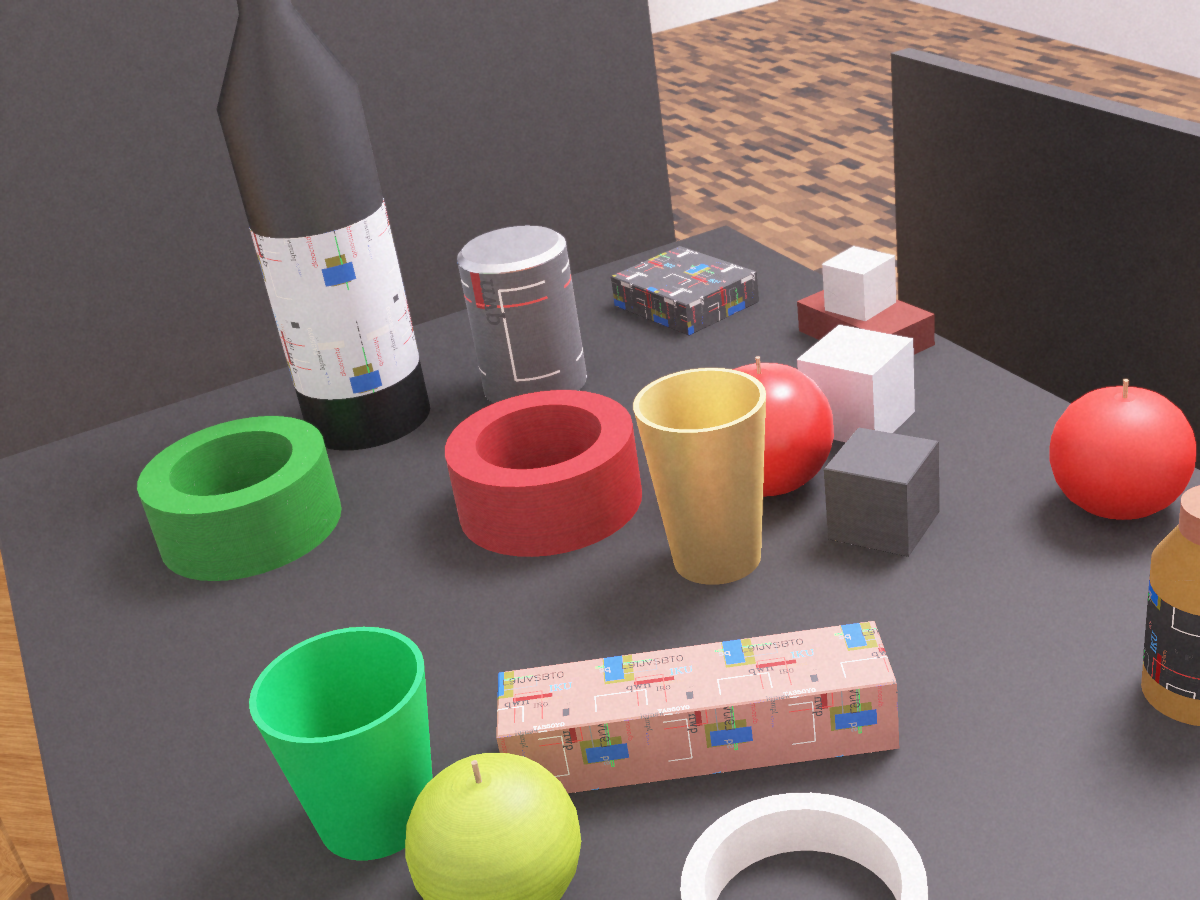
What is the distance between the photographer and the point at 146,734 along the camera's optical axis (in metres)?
0.701

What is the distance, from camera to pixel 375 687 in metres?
0.627

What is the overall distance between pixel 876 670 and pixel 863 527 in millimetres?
153

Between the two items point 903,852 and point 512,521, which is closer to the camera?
point 903,852

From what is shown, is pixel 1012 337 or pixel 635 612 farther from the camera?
pixel 1012 337

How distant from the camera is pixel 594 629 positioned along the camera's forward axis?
725mm

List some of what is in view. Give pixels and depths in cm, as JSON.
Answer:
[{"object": "box", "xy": [685, 289], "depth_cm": 102.4}]

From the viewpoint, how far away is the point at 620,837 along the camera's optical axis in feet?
1.955

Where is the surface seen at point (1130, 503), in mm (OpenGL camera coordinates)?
(277, -28, -715)

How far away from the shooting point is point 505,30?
3.817ft

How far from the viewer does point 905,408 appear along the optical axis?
86.3 centimetres

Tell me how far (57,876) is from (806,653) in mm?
1606

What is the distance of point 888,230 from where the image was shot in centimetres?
350.7

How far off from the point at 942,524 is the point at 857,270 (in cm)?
23.4

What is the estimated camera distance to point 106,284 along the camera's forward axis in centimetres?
110.1

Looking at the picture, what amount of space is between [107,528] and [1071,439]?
0.594 meters

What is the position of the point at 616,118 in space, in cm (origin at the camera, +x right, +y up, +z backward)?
(1.5, 30.1, -124.3)
